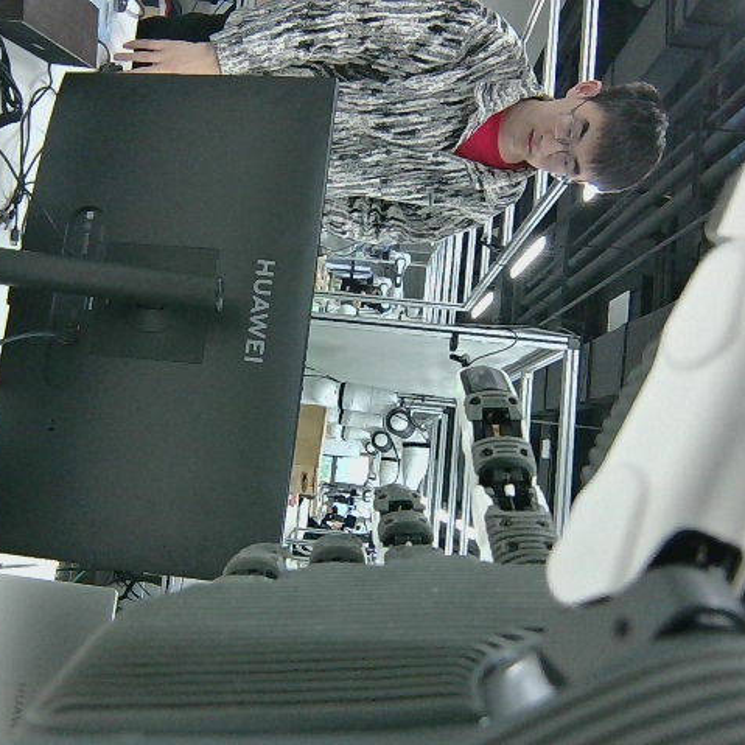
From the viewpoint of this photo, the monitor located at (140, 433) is 71 cm away.
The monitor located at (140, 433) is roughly 32 cm across.
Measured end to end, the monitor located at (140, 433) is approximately 52 cm.
